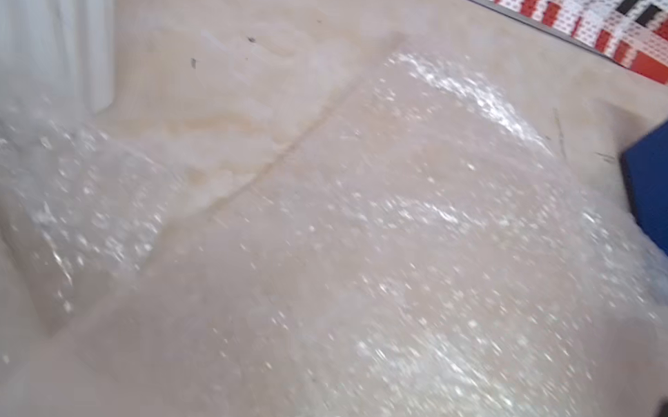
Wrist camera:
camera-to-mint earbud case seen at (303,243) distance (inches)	Mint earbud case not visible
